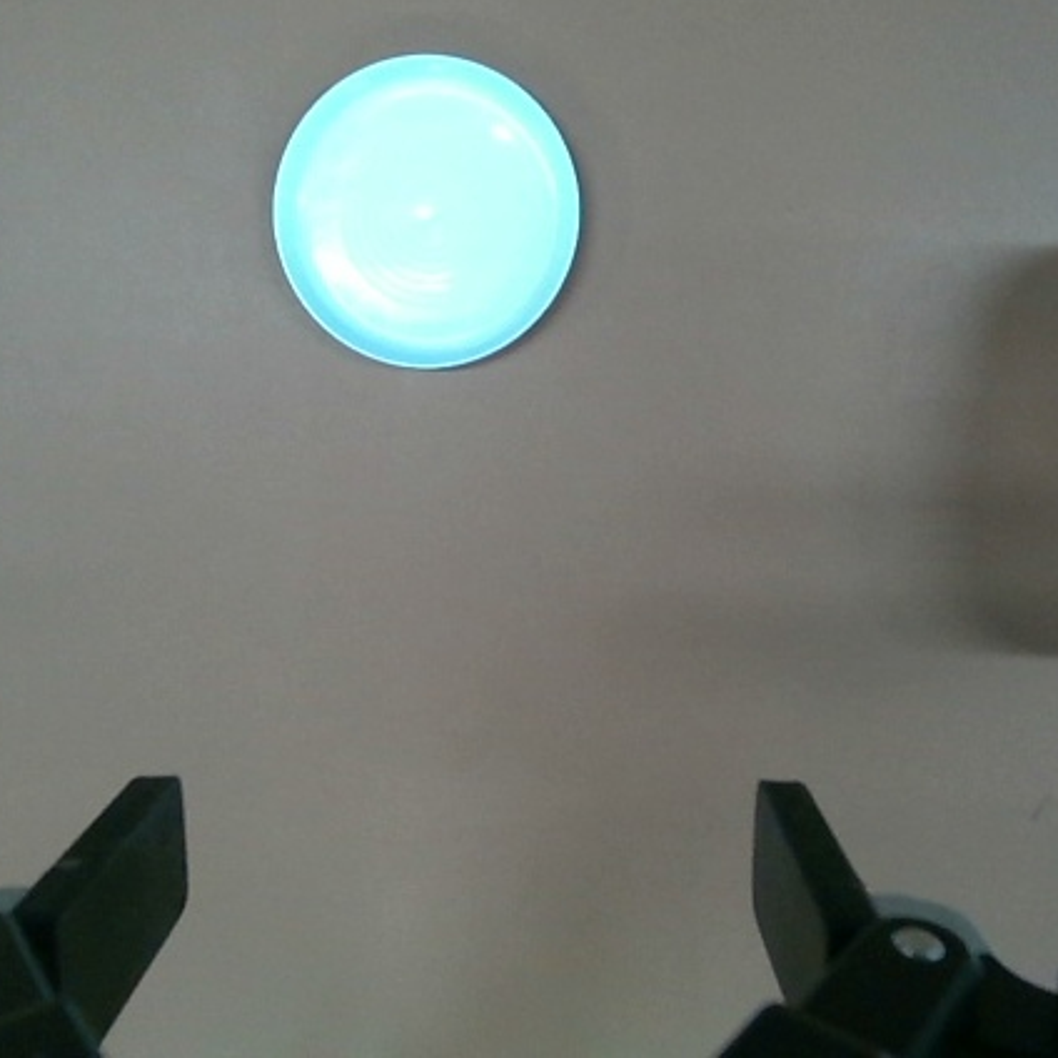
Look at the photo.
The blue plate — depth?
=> It's roughly 59.4 centimetres from the lens.
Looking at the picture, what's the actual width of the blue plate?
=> That'd be about 18.4 centimetres.
